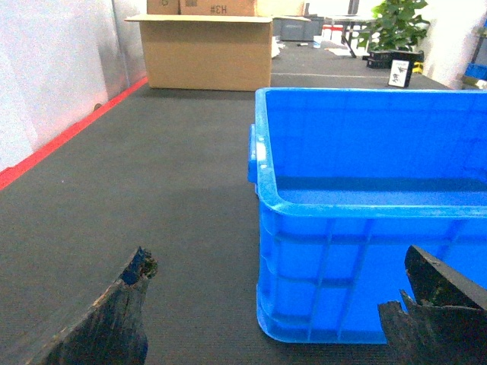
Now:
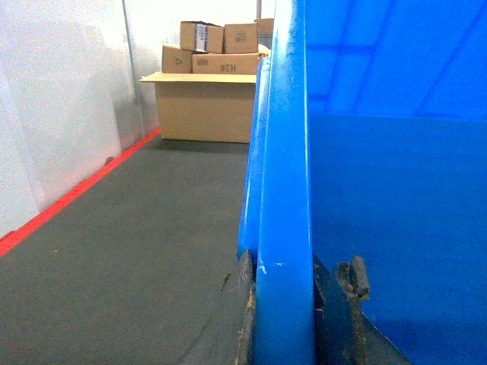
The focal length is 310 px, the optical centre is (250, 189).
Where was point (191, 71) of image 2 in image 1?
[179, 12]
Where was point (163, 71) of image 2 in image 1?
[149, 12]
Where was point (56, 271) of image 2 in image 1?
[67, 197]
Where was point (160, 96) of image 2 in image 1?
[146, 39]
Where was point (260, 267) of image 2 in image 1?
moved
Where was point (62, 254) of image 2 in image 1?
[69, 184]
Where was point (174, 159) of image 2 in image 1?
[167, 104]
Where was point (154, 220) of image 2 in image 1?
[157, 153]
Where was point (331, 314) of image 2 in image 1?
on the gripper
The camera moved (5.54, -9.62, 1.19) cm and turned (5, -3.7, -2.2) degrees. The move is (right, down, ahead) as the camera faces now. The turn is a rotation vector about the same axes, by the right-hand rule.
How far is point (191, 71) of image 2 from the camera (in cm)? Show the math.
Match in image 1: (179, 12)
Lens distortion: small
Corrected for the turn = (179, 12) rotated by (-5, 3.7, 2.2) degrees = (208, 46)
Disparity in y = 46 - 71 = -25 px
Pixels from centre = 46 - 189 = -143 px
Depth = (focal length × move down - pixels from centre × move ahead) / disparity = (310 × (-9.62) - (-143) × 1.19) / (-25) = (-2982.2 - (-170.17)) / (-25) = -2812.03 / (-25) = 112.5 cm
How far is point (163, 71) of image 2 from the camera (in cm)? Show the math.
Match in image 1: (149, 12)
Lens distortion: small
Corrected for the turn = (149, 12) rotated by (-5, 3.7, 2.2) degrees = (181, 46)
Disparity in y = 46 - 71 = -25 px
Pixels from centre = 46 - 189 = -143 px
Depth = (focal length × move down - pixels from centre × move ahead) / disparity = (310 × (-9.62) - (-143) × 1.19) / (-25) = (-2982.2 - (-170.17)) / (-25) = -2812.03 / (-25) = 112.5 cm
